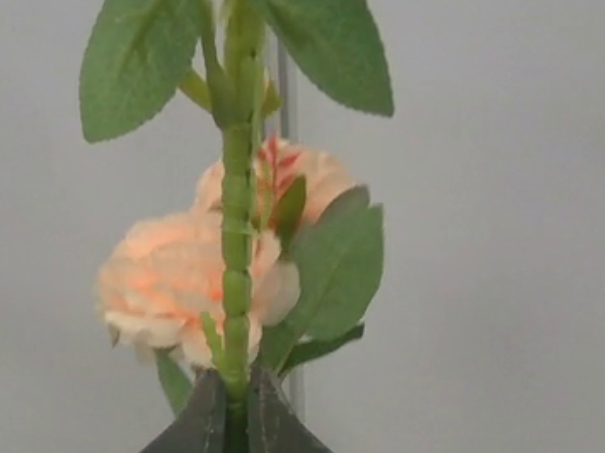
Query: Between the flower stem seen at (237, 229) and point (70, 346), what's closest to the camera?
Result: the flower stem seen at (237, 229)
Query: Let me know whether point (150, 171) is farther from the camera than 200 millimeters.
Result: yes
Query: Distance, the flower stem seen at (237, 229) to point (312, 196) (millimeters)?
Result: 136 millimeters
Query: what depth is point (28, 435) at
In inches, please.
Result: 21.2 inches
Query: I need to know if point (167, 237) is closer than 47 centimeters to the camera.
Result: yes
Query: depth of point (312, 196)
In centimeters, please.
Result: 25.1 centimeters
